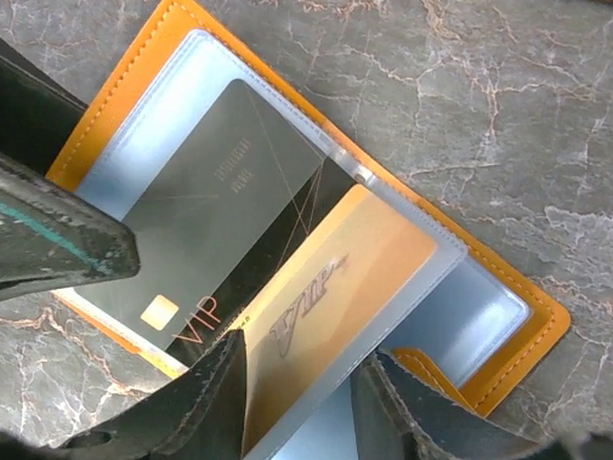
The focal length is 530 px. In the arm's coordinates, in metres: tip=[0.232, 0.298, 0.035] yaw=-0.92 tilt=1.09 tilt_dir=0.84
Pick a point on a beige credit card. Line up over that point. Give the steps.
Beige credit card: at (364, 251)
Going straight down, the gripper lands at: (297, 339)
Offset right in the picture ≈ 0.021 m
Offset up in the picture ≈ 0.024 m
Picture right, in the arm's axes = (cos(yaw), sin(yaw)) = (cos(-0.92), sin(-0.92)) = (0.606, -0.796)
Picture up, in the arm's axes = (-sin(yaw), cos(yaw)) = (0.796, 0.606)
Move = offset right × picture right + offset up × picture up = 0.021 × (0.606, -0.796) + 0.024 × (0.796, 0.606) = (0.032, -0.002) m
Target = tip + move = (0.232, 0.298) + (0.032, -0.002) = (0.264, 0.296) m
Distance to move = √(0.032² + (-0.002)²) = 0.032 m
Lined up before moving (within 0.02 m)? 0.032 ≥ 0.02, so no
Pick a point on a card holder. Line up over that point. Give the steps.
Card holder: at (486, 373)
Going straight down, the gripper lands at: (297, 339)
Offset right in the picture ≈ 0.050 m
Offset up in the picture ≈ -0.009 m
Picture right, in the arm's axes = (cos(yaw), sin(yaw)) = (cos(-0.92), sin(-0.92)) = (0.606, -0.796)
Picture up, in the arm's axes = (-sin(yaw), cos(yaw)) = (0.796, 0.606)
Move = offset right × picture right + offset up × picture up = 0.050 × (0.606, -0.796) + (-0.009) × (0.796, 0.606) = (0.023, -0.045) m
Target = tip + move = (0.232, 0.298) + (0.023, -0.045) = (0.255, 0.253) m
Distance to move = √(0.023² + (-0.045)²) = 0.051 m
Lined up before moving (within 0.02 m)? 0.051 ≥ 0.02, so no
